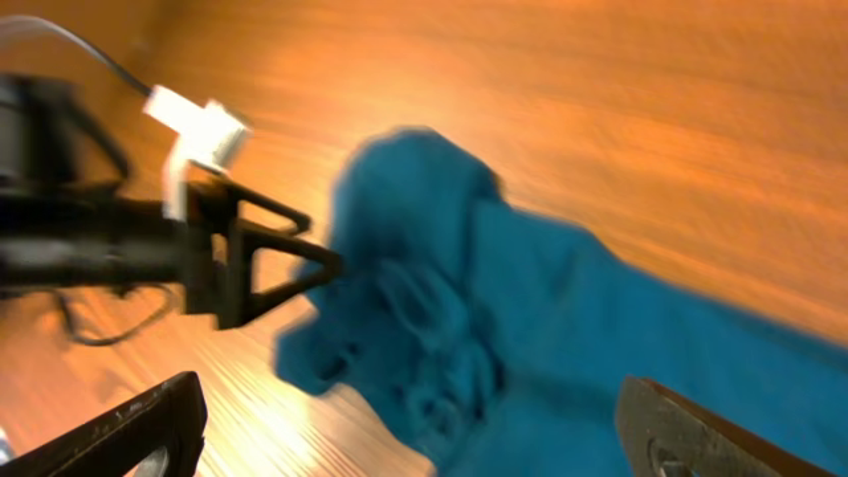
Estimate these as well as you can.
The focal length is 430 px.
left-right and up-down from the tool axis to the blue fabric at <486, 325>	51 mm to the right, then 130 mm down
